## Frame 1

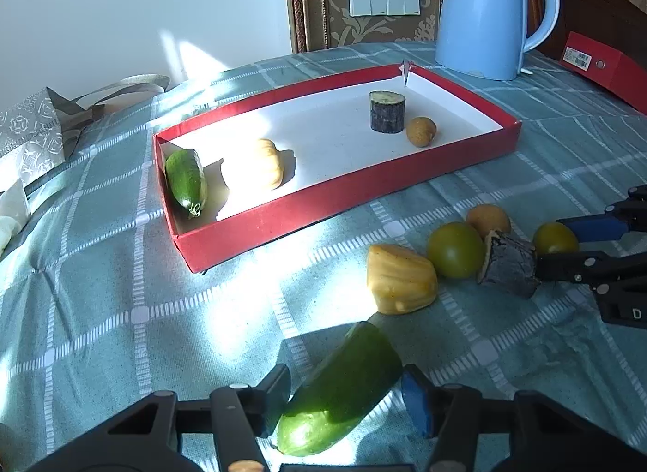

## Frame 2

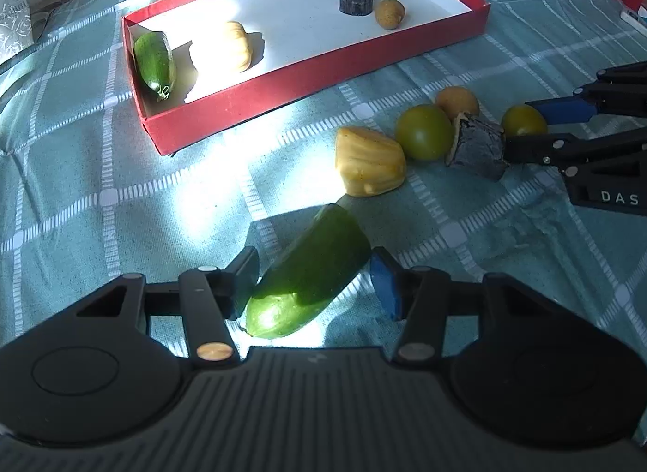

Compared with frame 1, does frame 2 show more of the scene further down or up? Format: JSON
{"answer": "down"}
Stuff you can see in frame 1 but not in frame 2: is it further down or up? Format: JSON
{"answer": "up"}
